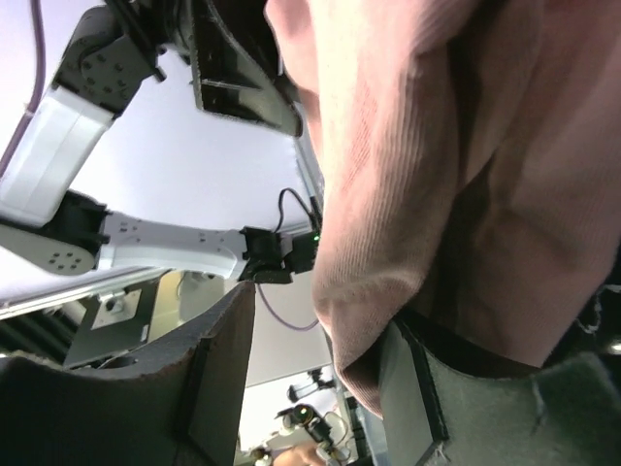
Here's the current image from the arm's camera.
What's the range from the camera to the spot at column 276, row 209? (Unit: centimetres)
Around 99.4 cm

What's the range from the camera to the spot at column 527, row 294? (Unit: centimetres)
Around 8.9 cm

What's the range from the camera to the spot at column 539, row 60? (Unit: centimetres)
Around 7.1 cm

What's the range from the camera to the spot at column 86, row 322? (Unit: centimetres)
Around 92.0 cm

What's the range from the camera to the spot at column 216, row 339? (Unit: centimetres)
Around 9.1 cm

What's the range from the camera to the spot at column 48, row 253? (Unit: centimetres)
Around 43.8 cm

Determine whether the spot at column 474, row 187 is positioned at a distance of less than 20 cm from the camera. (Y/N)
Y

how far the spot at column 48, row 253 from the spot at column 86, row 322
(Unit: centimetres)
Around 57.3 cm

